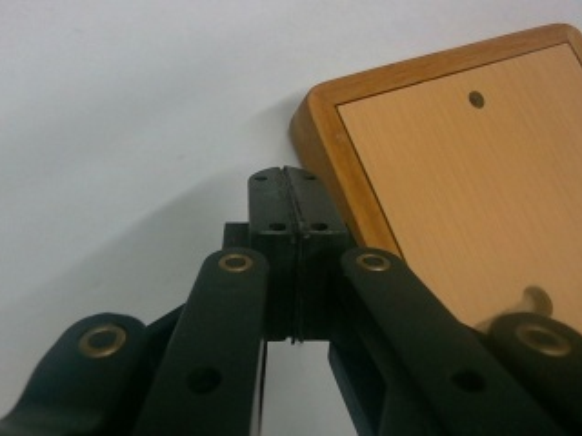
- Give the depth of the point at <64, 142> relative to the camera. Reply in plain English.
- It's about 116 millimetres away.
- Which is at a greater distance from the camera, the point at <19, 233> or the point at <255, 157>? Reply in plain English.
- My answer is the point at <255, 157>.
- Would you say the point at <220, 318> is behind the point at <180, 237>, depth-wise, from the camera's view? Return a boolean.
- False
